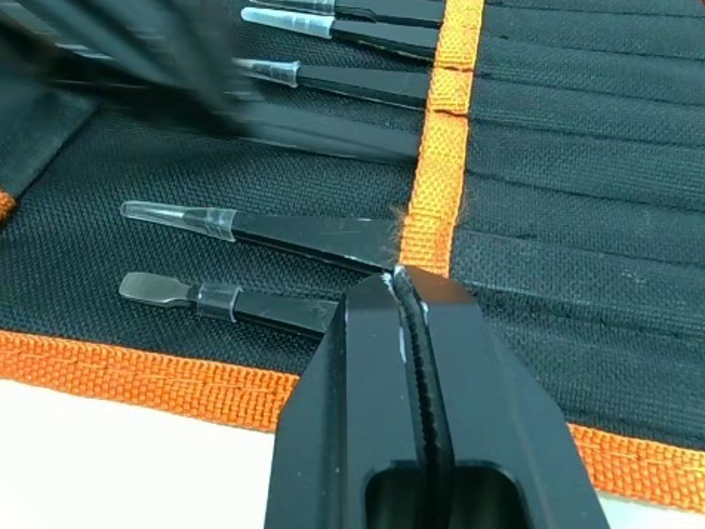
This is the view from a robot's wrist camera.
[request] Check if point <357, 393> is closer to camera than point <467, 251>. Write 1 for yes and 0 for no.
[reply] 1
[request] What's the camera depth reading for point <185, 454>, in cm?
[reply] 9.6 cm
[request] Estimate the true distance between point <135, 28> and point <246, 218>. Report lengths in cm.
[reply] 4.2 cm
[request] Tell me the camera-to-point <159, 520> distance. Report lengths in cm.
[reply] 9.2 cm
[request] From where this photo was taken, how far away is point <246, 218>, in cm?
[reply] 11.7 cm
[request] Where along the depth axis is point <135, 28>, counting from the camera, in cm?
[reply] 11.0 cm
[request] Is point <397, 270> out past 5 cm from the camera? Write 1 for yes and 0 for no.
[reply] 1
